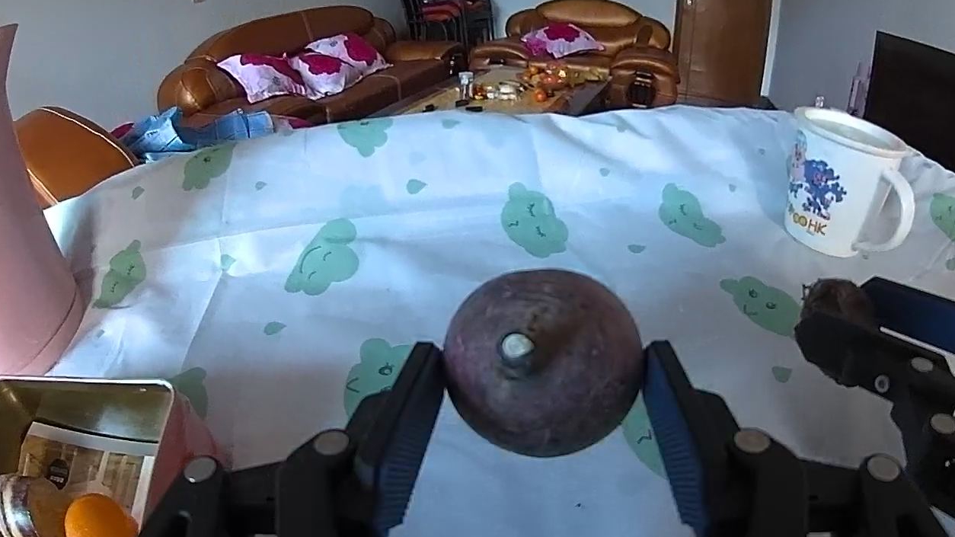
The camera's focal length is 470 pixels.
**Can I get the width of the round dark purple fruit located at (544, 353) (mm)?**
47 mm

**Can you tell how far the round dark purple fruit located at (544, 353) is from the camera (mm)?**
98 mm

